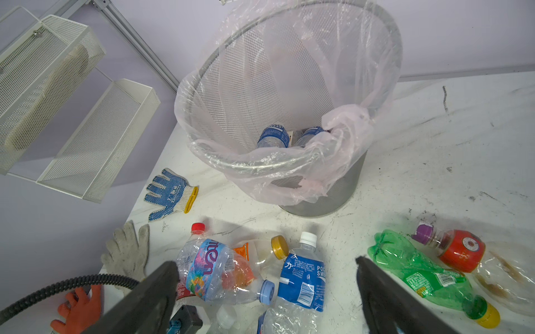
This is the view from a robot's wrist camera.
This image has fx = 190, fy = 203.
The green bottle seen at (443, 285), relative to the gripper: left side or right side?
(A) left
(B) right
B
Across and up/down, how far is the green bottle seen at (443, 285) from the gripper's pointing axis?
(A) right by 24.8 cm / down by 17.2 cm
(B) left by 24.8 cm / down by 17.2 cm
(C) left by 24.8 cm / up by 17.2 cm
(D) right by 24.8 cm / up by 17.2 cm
A
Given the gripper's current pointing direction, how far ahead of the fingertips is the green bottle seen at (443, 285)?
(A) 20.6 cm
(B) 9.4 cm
B
